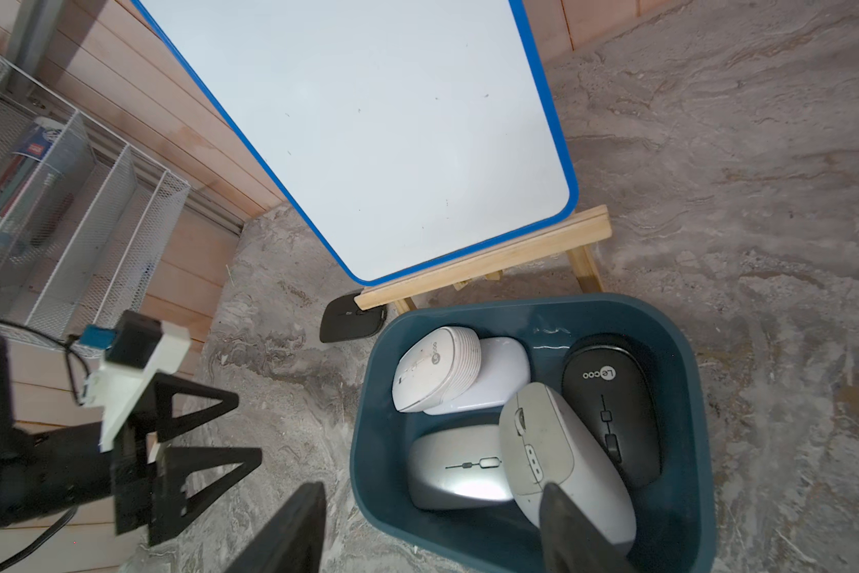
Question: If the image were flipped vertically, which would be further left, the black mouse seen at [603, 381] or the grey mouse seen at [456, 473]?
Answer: the grey mouse

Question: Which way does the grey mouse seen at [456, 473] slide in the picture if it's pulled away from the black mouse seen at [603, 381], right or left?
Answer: left

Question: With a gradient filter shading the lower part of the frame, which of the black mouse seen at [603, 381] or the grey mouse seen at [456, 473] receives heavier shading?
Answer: the grey mouse

